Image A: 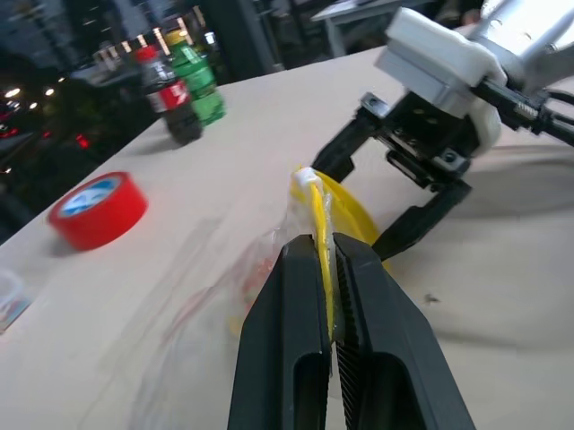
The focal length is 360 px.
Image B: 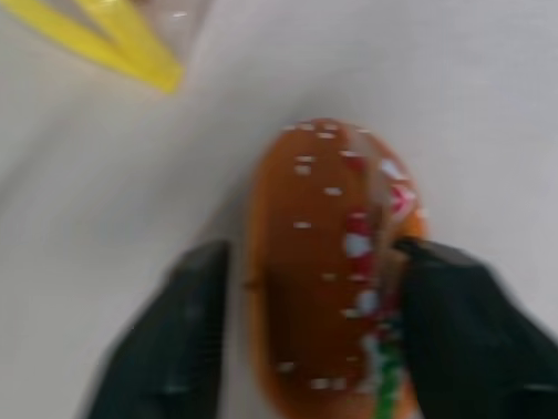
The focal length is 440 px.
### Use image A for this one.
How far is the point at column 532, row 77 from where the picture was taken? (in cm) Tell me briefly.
18.3 cm from the camera.

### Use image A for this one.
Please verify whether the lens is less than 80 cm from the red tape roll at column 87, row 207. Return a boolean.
True

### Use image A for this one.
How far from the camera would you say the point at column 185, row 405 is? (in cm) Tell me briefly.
Depth: 20.9 cm.

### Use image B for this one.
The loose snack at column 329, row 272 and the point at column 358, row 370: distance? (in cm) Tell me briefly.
Roughly 2.0 cm.

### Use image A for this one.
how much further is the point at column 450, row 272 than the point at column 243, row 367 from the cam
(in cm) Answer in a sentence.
I'd say 16.1 cm.

